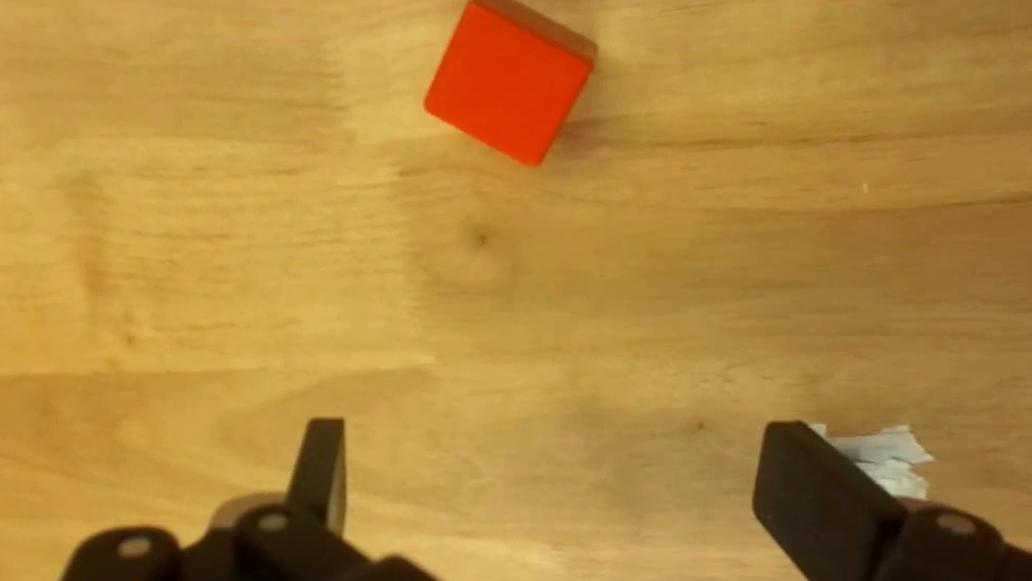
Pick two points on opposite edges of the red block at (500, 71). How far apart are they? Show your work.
Actual size ≈ 3.3 cm
Edges: (449, 44), (570, 109)
Apparent size = √((570 - 449)² + (109 - 44)²) = 137 px
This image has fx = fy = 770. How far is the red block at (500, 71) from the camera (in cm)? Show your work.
Distance from the camera = focal length · actual size / apparent size = 770 · 3.3 / 137 = 18.5 cm
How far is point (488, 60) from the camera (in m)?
0.183
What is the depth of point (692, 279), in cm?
23.0
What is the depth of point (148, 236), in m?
0.269
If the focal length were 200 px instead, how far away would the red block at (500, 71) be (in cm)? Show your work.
Distance from the camera = focal length · actual size / apparent size = 200 · 3.3 / 137 = 4.8 cm
